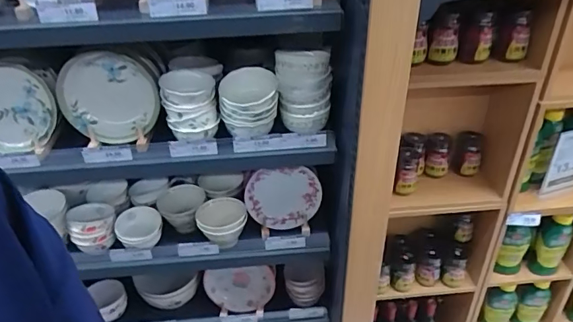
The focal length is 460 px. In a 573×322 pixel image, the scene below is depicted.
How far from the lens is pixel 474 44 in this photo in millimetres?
1107

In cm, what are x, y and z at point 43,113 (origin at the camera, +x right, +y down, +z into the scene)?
(-55.4, -10.9, 105.0)

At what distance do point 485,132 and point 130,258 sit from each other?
103.7 centimetres

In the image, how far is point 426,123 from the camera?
4.659 ft

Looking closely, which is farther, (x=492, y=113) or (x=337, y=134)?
(x=492, y=113)

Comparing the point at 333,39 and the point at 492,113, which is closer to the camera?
the point at 333,39

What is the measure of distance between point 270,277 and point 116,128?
0.646m

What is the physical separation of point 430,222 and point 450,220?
63mm

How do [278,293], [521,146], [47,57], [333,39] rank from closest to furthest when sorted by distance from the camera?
[333,39], [47,57], [521,146], [278,293]

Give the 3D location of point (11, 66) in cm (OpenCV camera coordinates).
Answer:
(-61.0, -20.9, 102.3)

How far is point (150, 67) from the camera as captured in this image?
3.358ft

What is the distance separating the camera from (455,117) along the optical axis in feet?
4.437

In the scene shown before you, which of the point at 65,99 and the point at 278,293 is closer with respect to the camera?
the point at 65,99

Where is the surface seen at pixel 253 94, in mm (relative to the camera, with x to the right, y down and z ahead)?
(-72, -144, 999)

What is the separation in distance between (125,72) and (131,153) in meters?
0.181

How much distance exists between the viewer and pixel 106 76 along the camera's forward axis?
1036 mm

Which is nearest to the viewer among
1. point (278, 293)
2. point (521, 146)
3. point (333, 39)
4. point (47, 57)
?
point (333, 39)

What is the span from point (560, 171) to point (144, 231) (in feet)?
3.999

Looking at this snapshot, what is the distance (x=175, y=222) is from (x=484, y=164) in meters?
0.903

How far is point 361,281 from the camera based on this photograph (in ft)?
4.881

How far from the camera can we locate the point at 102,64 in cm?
101.8

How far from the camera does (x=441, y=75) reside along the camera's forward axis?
111.1 centimetres

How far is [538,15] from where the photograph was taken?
1053 millimetres
